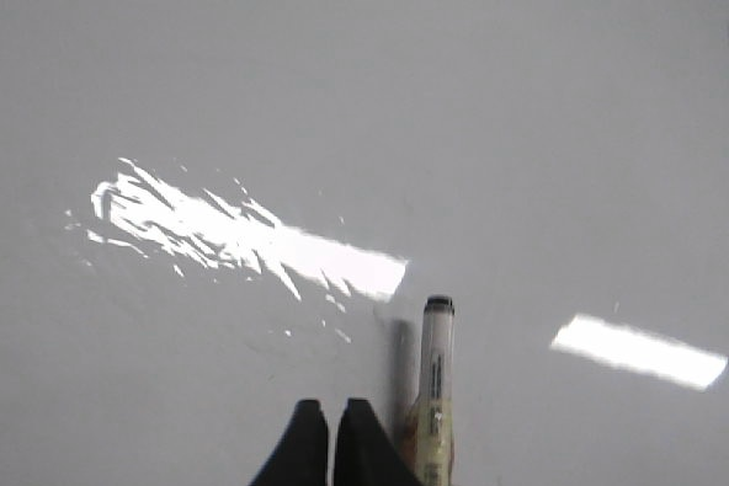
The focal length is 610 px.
Along the tool axis, the white marker at (x=435, y=402) sits beyond the tool tip by 15 cm.
The lateral move that lines the hand up with the white marker at (x=435, y=402) is 5 cm to the right.
